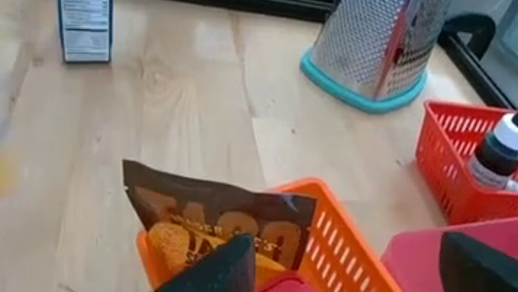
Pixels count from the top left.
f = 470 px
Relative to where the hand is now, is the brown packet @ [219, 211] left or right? Left
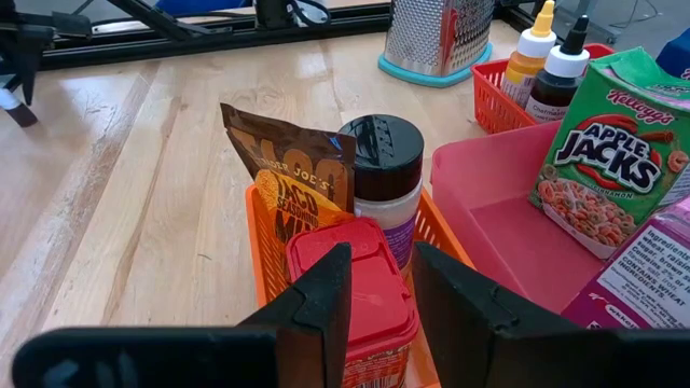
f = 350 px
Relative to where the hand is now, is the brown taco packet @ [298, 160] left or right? Left
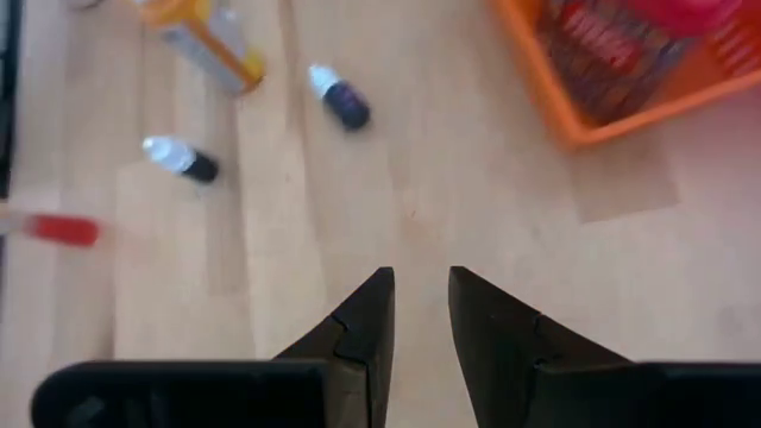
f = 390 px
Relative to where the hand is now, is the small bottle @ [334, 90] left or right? Left
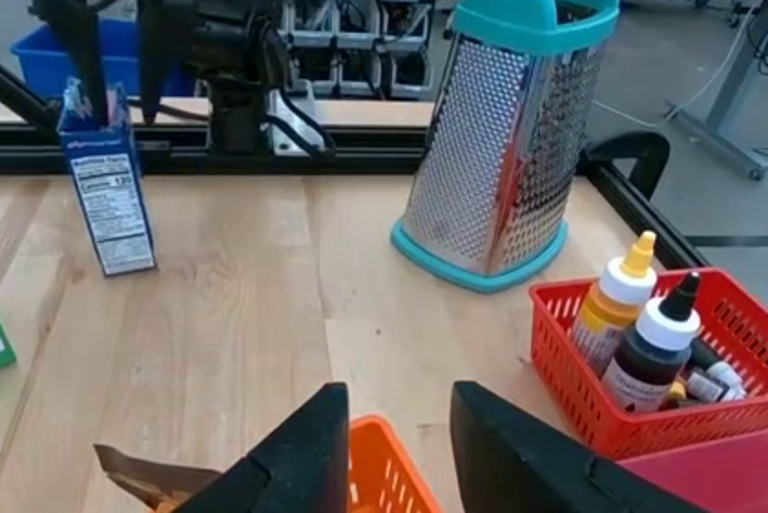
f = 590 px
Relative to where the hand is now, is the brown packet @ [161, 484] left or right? Left
